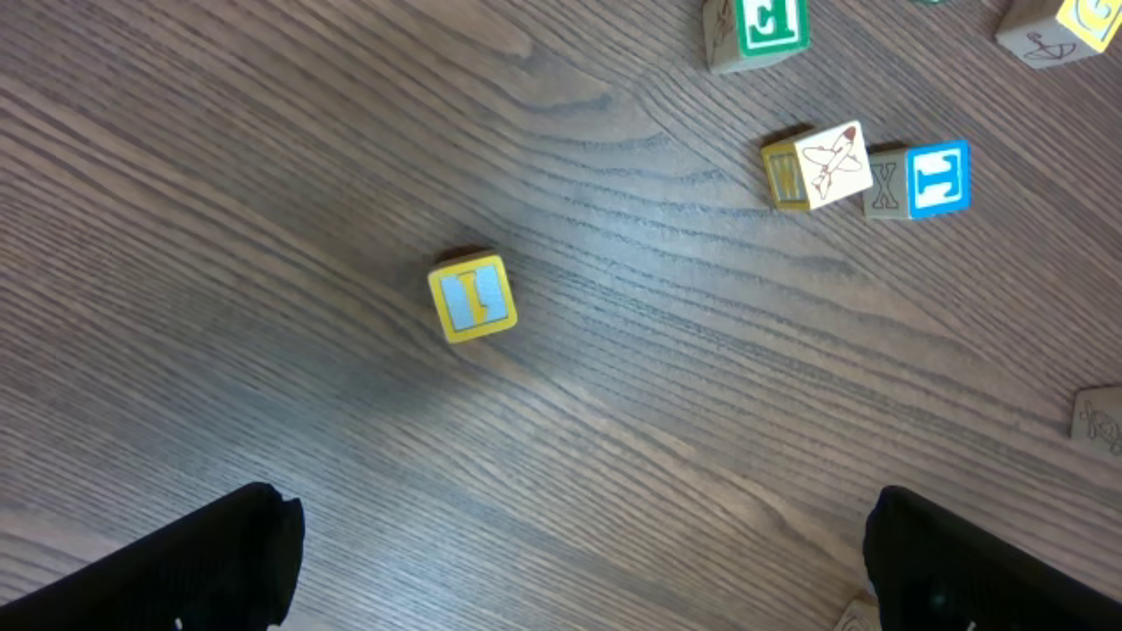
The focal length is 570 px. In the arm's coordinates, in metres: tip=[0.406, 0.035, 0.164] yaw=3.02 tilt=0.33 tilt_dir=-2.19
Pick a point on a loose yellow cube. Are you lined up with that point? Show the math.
Loose yellow cube: pixel (472, 297)
Going straight down, the gripper lands at: (501, 329)
Error right in the image ≈ -0.013 m
Error up in the image ≈ 0.020 m
Image right, in the arm's axes = (cos(yaw), sin(yaw)) = (cos(3.02), sin(3.02)) = (-0.993, 0.121)
Image up, in the arm's axes = (-sin(yaw), cos(yaw)) = (-0.121, -0.993)
Move = error right · image right + error up · image up = -0.013 · (-0.993, 0.121) + 0.020 · (-0.121, -0.993) = (0.010, -0.021) m
Goal = tip + move = (0.406, 0.035) + (0.010, -0.021) = (0.416, 0.014) m
Distance to move = √(0.010² + (-0.021)²) = 0.023 m
Lined up (within 0.02 m)? 0.023 ≥ 0.02, so no
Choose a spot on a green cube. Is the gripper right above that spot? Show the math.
Green cube: pixel (754, 27)
Going straight down, the gripper lands at: (501, 329)
Error right in the image ≈ 0.097 m
Error up in the image ≈ 0.126 m
Image right, in the arm's axes = (cos(yaw), sin(yaw)) = (cos(3.02), sin(3.02)) = (-0.993, 0.121)
Image up, in the arm's axes = (-sin(yaw), cos(yaw)) = (-0.121, -0.993)
Move = error right · image right + error up · image up = 0.097 · (-0.993, 0.121) + 0.126 · (-0.121, -0.993) = (-0.112, -0.113) m
Goal = tip + move = (0.406, 0.035) + (-0.112, -0.113) = (0.294, -0.078) m
Distance to move = √((-0.112)² + (-0.113)²) = 0.159 m
Lined up (within 0.02 m)? 0.159 ≥ 0.02, so no
